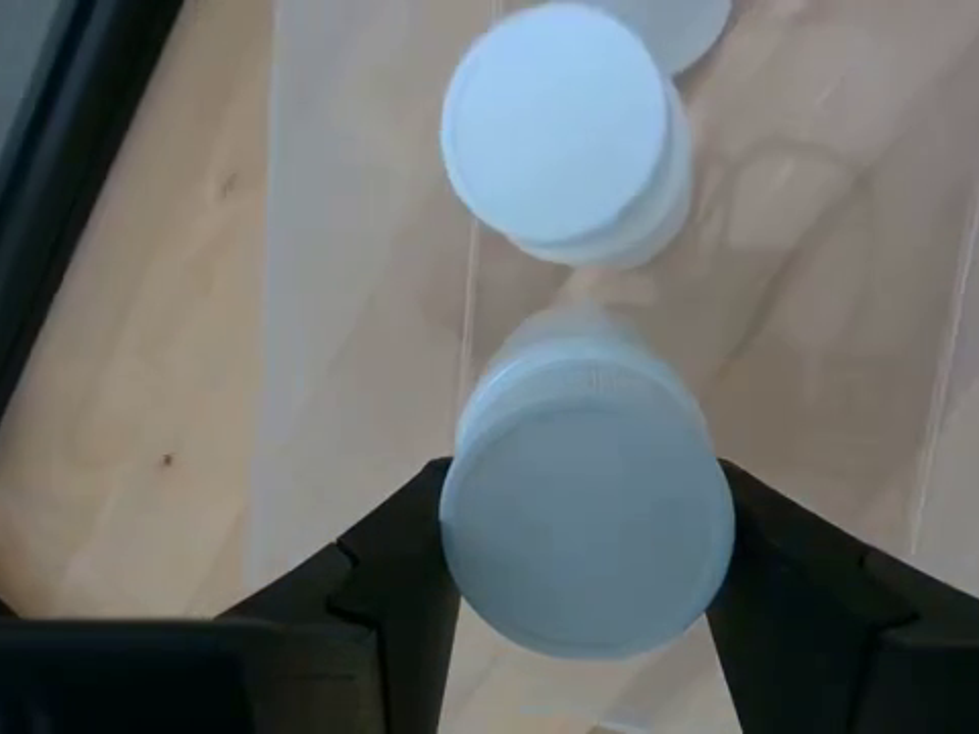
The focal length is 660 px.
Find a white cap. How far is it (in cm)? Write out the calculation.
Location: (553, 105)
Endpoints: (468, 207), (637, 38)
Size in pixels = √((637 − 468)² + (207 − 38)²) = 239 px
Actual size ≈ 3.8 cm
Depth = focal length × actual size ÷ size in pixels = 660 × 3.8 ÷ 239 = 10.5 cm
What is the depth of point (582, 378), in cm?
9.1
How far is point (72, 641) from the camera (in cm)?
3.6
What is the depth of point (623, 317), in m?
0.176
